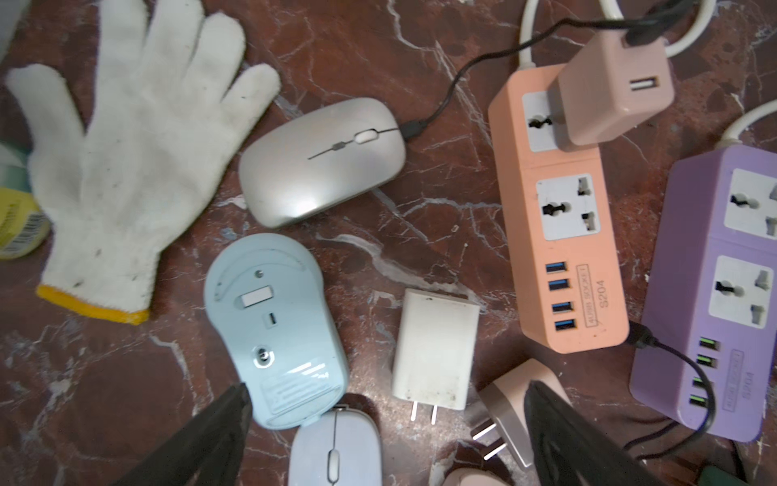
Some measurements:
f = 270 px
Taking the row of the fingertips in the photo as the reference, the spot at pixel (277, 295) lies above it.
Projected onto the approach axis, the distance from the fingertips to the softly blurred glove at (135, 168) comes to 12 centimetres.
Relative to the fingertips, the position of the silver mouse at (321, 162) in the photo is higher.
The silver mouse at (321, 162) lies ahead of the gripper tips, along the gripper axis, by 11 centimetres.
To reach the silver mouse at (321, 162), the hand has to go left.
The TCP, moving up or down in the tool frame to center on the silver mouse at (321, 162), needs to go 5 centimetres up.
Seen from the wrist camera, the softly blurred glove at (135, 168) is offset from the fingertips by 17 centimetres to the left.
